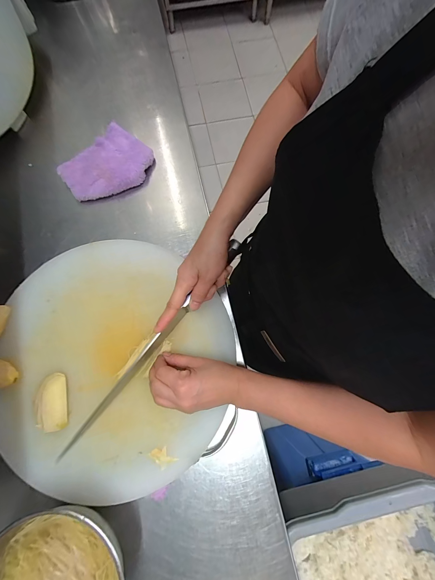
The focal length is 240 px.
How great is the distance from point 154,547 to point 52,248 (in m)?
0.475

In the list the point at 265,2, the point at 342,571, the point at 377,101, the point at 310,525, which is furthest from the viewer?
the point at 265,2

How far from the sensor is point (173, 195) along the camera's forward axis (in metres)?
0.442

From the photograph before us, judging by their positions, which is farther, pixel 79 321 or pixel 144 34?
pixel 144 34

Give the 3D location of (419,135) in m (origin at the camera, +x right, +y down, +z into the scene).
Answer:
(0.113, -0.087, 0.137)

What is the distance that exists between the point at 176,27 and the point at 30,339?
205.3 centimetres

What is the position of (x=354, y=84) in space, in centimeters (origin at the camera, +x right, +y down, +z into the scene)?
(9.0, -13.6, 16.1)

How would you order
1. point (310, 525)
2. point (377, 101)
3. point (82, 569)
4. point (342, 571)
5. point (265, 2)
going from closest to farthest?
point (377, 101)
point (82, 569)
point (310, 525)
point (342, 571)
point (265, 2)

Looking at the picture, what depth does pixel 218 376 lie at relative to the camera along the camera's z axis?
1.018 feet

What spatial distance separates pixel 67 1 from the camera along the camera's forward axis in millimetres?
518

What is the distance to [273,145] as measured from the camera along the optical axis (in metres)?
0.302

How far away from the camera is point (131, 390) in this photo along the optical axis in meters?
0.349

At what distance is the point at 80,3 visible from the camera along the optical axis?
1.722ft

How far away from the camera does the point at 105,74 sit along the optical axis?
49.5 centimetres

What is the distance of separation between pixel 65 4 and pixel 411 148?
778 millimetres

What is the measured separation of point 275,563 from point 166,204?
556 mm

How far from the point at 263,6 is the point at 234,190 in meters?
2.079

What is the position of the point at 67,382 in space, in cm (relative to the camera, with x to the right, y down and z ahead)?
(-21.4, 13.1, 34.8)

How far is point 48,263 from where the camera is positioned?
1.288 ft

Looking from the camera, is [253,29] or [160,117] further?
[253,29]

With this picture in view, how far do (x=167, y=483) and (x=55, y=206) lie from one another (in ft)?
1.577

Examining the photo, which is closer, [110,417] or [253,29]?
[110,417]

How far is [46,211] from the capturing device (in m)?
0.434
